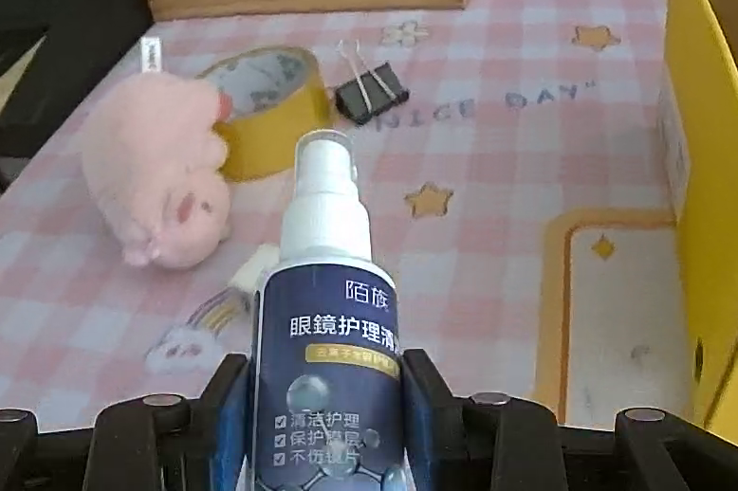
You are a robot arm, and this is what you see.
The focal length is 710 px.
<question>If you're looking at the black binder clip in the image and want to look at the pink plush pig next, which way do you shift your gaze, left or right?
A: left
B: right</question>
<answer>A</answer>
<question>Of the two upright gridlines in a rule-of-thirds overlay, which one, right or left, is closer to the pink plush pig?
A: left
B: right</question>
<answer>A</answer>
